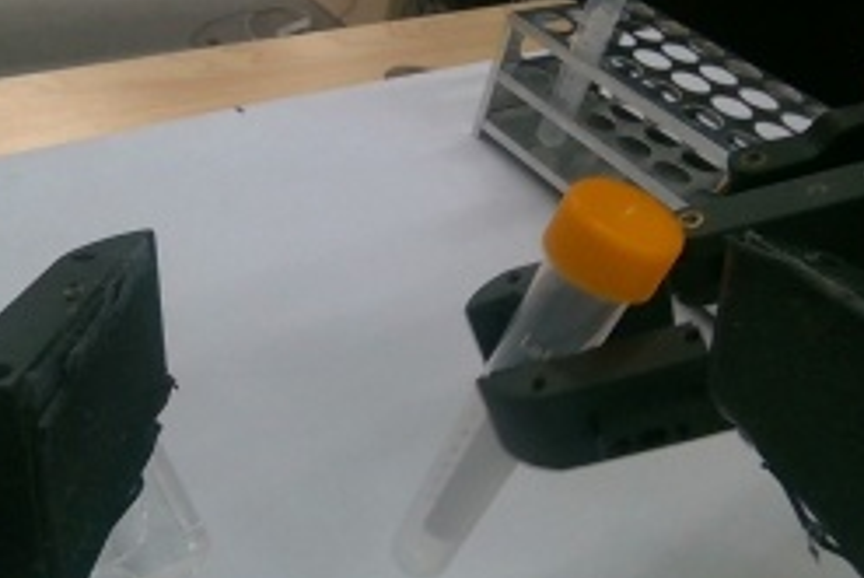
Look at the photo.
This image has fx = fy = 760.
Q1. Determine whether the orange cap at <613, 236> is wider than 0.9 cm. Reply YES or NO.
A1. YES

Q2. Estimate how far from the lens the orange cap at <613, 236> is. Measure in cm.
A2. 11.9

